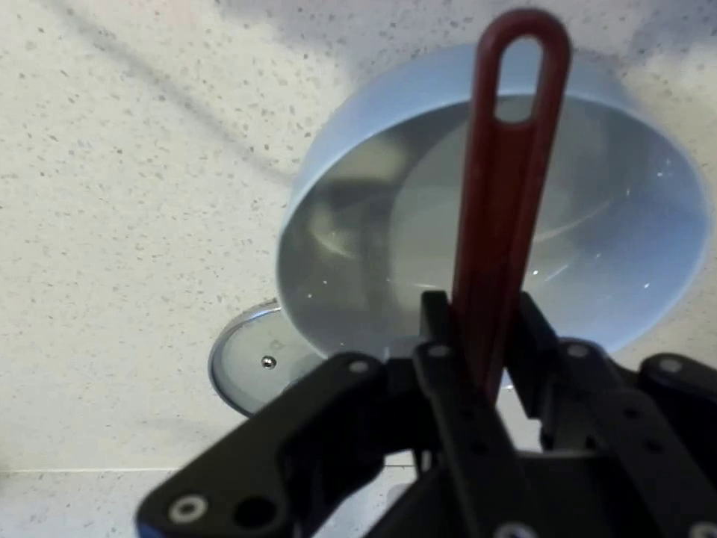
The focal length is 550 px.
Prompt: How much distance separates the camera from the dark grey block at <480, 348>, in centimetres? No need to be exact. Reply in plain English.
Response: I can't find the dark grey block in this picture.

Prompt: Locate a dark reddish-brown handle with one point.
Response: <501, 194>

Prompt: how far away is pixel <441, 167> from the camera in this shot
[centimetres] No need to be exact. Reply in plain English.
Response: I'd estimate 26 cm.

